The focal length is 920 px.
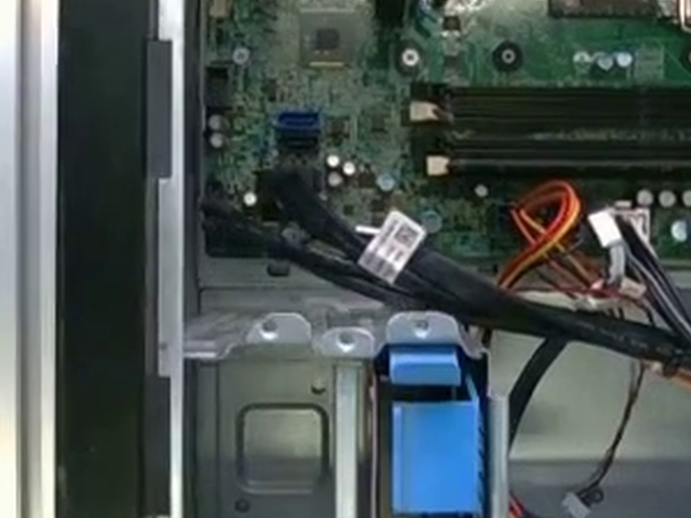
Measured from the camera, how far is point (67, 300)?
0.667 ft

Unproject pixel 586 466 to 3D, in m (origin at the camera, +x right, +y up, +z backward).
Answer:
(0.099, -0.085, -0.377)

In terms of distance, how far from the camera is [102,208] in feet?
0.665

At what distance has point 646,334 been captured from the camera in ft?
1.019

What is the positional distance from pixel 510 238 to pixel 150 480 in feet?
0.631

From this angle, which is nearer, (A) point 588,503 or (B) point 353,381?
(B) point 353,381

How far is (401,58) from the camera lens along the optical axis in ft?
1.168

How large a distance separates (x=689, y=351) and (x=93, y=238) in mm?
201

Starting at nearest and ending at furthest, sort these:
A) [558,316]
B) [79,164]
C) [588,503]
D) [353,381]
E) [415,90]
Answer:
[79,164], [353,381], [558,316], [415,90], [588,503]

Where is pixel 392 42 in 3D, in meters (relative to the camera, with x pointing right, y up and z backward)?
(0.019, 0.086, -0.358)

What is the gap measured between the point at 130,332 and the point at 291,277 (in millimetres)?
170

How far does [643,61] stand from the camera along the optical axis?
356 millimetres

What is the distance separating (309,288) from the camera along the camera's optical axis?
1.219 feet

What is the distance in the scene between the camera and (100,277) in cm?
20.3

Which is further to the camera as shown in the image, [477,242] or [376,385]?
[477,242]

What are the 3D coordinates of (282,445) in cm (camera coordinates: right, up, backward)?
(-2.5, -7.5, -37.5)

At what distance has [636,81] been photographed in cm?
35.6

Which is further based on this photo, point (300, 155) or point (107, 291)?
point (300, 155)

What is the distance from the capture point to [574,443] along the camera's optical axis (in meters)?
0.376

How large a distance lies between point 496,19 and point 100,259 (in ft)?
0.699

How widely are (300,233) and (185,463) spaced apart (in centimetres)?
12.9

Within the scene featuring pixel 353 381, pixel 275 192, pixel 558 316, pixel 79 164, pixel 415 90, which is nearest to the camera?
pixel 79 164

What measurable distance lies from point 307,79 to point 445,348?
171 millimetres
